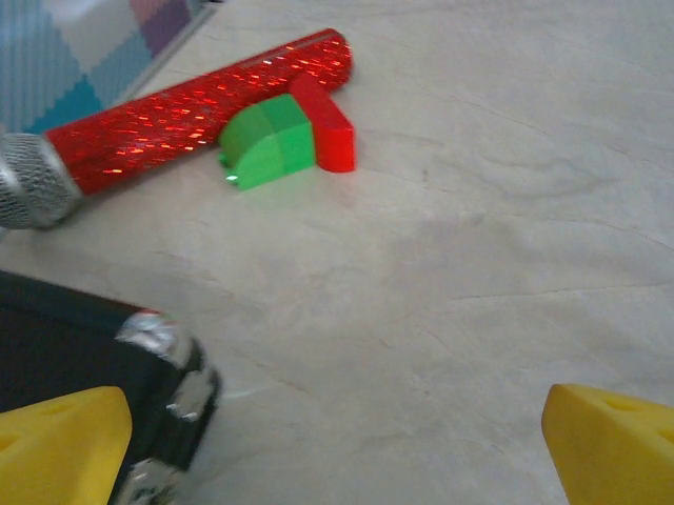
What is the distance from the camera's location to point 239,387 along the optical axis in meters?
0.175

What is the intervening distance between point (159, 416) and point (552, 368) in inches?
5.99

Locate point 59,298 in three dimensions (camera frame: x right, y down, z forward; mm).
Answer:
(-83, 14, 126)

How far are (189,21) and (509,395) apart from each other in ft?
1.656

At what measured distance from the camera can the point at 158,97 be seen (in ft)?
0.757

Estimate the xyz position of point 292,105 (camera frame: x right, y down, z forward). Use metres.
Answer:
(-0.022, -0.085, 0.235)

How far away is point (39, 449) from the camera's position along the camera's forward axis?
67 mm

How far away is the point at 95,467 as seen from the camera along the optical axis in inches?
3.22

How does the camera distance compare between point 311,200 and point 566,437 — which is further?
point 311,200

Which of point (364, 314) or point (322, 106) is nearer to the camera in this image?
point (364, 314)

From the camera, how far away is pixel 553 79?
291 mm

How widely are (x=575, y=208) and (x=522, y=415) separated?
4.72 inches

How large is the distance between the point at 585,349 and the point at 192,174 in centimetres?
22.8

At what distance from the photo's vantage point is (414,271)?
204 millimetres

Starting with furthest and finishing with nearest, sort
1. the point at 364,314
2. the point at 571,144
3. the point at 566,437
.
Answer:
1. the point at 571,144
2. the point at 364,314
3. the point at 566,437

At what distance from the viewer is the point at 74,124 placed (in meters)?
0.217

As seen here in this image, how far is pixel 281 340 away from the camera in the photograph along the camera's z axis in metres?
0.187

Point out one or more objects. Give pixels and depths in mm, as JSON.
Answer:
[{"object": "red glitter tube", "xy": [200, 116], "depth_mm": 237}, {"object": "green block", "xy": [269, 142], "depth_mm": 225}]
